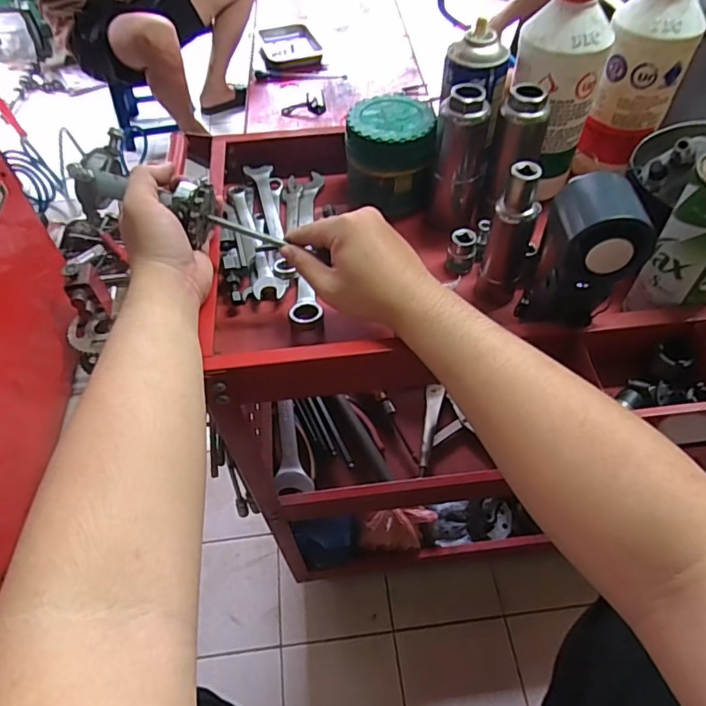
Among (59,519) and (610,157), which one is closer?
(59,519)

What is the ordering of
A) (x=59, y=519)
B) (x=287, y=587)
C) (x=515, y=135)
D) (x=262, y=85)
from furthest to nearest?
1. (x=262, y=85)
2. (x=287, y=587)
3. (x=515, y=135)
4. (x=59, y=519)

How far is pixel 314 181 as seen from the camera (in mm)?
669

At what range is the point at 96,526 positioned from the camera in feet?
0.839

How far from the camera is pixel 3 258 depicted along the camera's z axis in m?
1.242

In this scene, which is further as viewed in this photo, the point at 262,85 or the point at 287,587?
the point at 262,85

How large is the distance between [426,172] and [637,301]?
0.260 m

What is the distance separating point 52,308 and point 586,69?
1.302 meters

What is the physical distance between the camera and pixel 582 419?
317 mm

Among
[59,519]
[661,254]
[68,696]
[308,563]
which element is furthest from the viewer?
[308,563]

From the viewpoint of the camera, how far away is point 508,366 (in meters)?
0.352

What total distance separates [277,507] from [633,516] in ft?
1.558

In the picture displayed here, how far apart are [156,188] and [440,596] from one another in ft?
2.871

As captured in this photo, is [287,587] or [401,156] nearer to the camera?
[401,156]

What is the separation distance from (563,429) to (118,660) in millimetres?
259

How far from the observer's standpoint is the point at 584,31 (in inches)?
19.63

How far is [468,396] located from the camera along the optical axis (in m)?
0.368

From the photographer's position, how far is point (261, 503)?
645mm

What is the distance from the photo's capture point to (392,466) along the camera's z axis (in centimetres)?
75.2

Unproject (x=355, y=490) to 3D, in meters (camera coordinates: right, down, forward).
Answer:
(0.003, 0.185, 0.707)

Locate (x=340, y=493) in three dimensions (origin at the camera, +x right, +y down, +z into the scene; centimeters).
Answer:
(-1.6, 18.7, 70.0)

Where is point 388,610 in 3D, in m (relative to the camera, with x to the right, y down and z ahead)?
(0.066, 0.478, 0.977)

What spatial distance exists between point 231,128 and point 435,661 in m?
2.181
